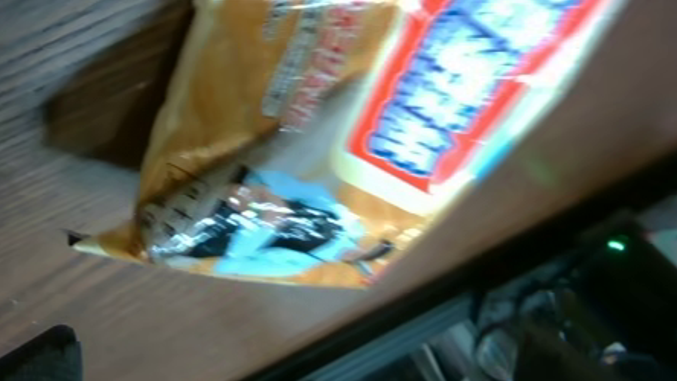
(1) How far is the packet @ (410, 84) away from the surface at (560, 136)? A rough figure will do. Write numbers in words.
Solution: Sixteen centimetres.
(2) How far away from the viewer does the surface at (319, 352) sit? A rough figure will do. Write numbers in words.
Solution: Thirty-five centimetres.
(3) How far away does the surface at (560, 136) sit from the point where this was shot? A rough figure will do. Write numbers in words.
Solution: Twenty-seven centimetres.
(4) How far does the packet @ (410, 84) lie from the point of view of this shot? A rough figure will do. Write numbers in words.
Solution: Fourteen centimetres.
(5) What's the z-distance of the surface at (479, 83) from the camera? A rough figure will do. Write numbers in words.
Solution: Fifteen centimetres.
(6) Give me the range from the camera to the surface at (363, 95). A rough figure will do. Write numbers in words.
Solution: Fourteen centimetres.
